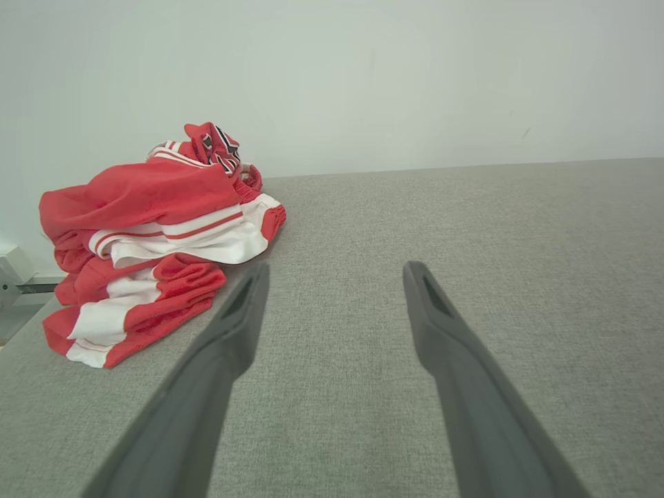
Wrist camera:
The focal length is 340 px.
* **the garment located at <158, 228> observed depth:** 26.1 centimetres.
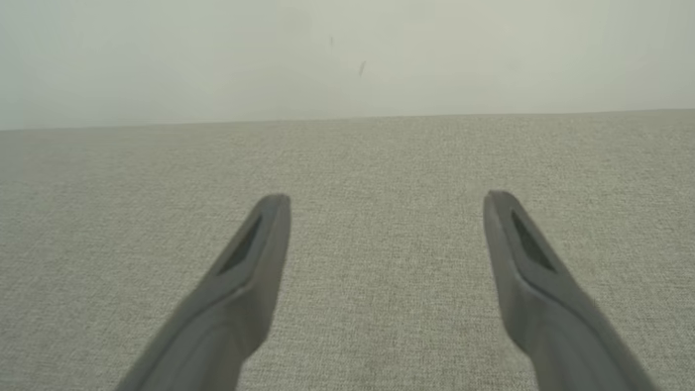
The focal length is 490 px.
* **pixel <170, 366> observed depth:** 7.3 centimetres.
